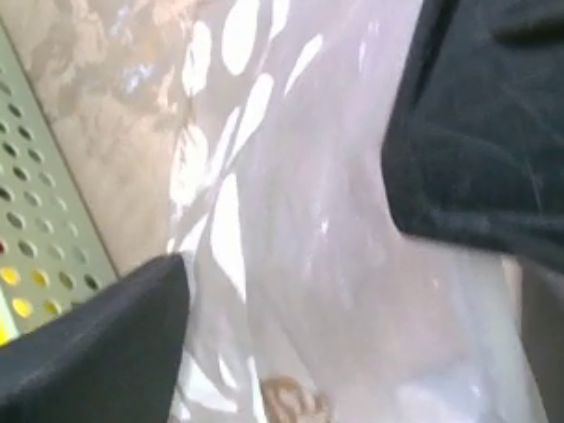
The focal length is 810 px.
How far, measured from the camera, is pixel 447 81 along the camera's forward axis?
87mm

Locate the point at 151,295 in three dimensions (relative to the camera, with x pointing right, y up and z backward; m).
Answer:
(-0.019, -0.012, -0.126)

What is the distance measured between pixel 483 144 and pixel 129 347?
6.0 cm

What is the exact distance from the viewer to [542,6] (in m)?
0.069

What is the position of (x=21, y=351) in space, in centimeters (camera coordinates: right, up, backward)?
(-3.1, -1.6, -10.3)

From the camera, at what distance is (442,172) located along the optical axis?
3.64 inches

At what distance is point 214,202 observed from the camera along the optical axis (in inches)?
15.16

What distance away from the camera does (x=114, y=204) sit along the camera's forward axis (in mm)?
412

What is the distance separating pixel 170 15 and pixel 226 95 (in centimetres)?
5.7

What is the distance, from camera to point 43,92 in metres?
0.447

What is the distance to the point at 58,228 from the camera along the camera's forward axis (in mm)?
385

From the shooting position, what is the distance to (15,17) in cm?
46.5

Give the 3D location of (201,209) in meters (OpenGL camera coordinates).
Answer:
(-0.036, 0.002, -0.384)

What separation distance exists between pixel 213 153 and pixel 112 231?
6.6 centimetres

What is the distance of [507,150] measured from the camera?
79 millimetres

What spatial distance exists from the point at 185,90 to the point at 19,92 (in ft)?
0.319
